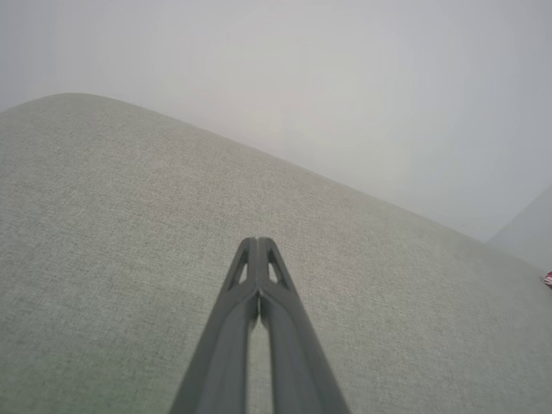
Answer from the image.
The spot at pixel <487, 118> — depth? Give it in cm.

59.3 cm

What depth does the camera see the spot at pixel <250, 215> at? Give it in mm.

293 mm

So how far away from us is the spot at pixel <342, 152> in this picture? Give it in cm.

64.1 cm

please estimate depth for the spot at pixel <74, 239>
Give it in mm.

197 mm

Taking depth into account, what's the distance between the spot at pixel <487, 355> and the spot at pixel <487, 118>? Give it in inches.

20.4 in

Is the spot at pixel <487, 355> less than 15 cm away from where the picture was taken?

no

